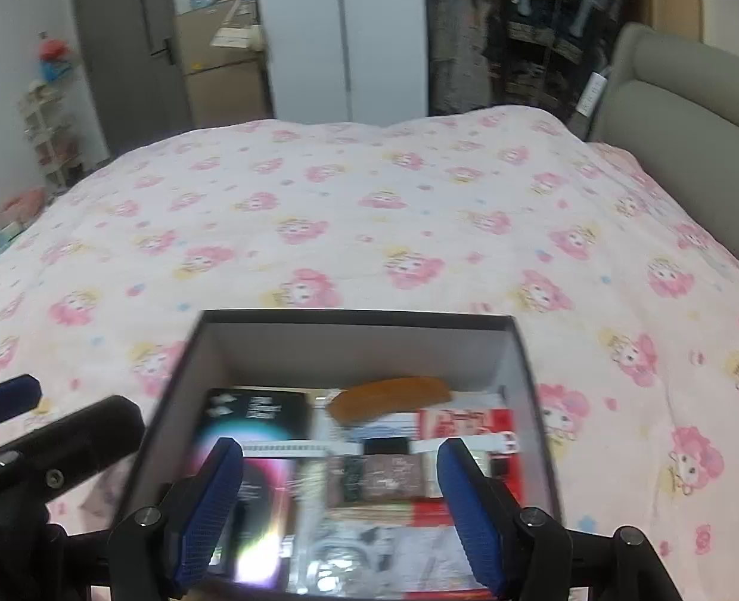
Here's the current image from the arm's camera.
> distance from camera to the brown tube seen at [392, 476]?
About 25 cm from the camera.
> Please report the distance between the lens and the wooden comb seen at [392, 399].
It's about 33 cm away.
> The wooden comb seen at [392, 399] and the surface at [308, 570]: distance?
Straight line: 17 cm.
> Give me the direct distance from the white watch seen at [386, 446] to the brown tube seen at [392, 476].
3 cm or so.
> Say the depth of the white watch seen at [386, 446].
Close to 28 cm.
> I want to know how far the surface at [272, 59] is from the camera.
The surface at [272, 59] sits about 151 cm away.
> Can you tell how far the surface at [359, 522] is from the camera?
I'd estimate 24 cm.
